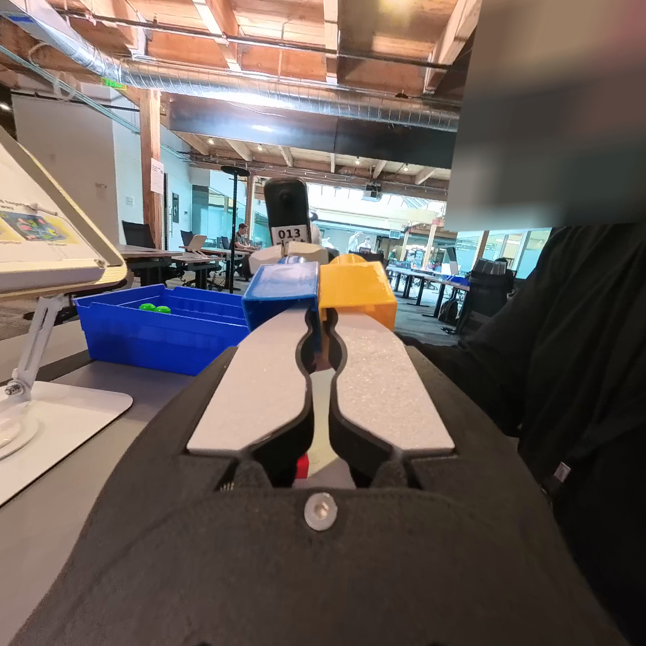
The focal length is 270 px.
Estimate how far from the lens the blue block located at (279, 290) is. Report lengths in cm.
11.5 cm
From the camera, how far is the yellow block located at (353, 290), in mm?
116 mm
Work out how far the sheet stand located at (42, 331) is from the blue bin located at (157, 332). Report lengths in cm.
12.8 cm
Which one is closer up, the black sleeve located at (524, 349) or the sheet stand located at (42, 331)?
The sheet stand
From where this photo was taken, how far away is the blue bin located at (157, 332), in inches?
16.4 in
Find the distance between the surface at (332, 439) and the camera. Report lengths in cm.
7.6 cm
